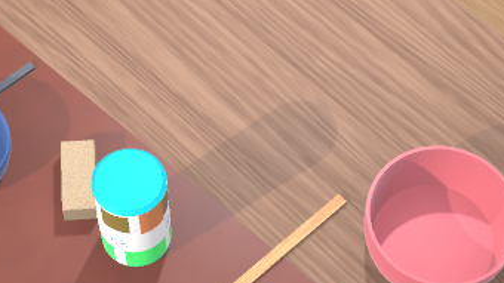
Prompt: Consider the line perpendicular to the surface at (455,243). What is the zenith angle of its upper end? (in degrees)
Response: 0

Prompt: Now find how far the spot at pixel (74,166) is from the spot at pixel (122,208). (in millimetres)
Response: 144

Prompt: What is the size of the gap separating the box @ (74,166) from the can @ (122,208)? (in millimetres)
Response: 9

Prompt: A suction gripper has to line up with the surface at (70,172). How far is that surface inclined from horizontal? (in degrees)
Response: 1

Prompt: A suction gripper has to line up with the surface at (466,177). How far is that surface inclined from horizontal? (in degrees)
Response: 80

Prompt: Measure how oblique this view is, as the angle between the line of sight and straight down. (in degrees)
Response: 29

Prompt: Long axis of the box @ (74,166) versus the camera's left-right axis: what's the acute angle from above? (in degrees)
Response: 85

